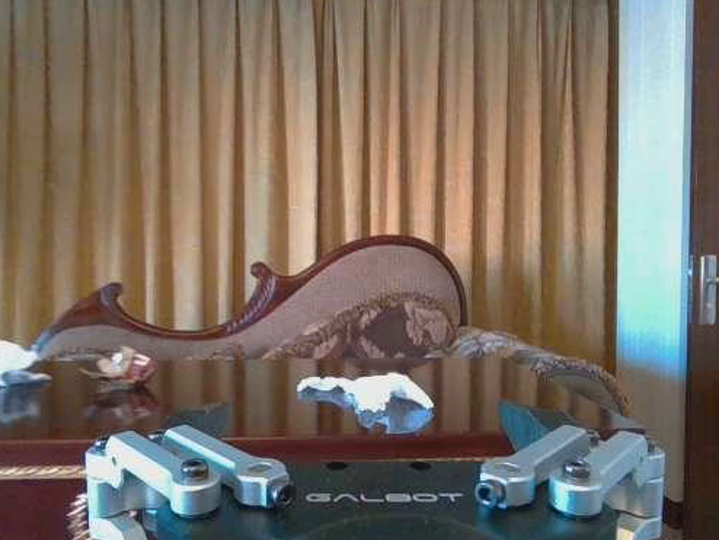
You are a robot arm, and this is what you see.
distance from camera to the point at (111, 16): 2.62 m
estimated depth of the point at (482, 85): 2.87 m
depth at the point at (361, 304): 1.99 m
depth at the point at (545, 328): 2.92 m
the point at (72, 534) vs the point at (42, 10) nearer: The point at (72, 534)
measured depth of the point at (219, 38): 2.68 m
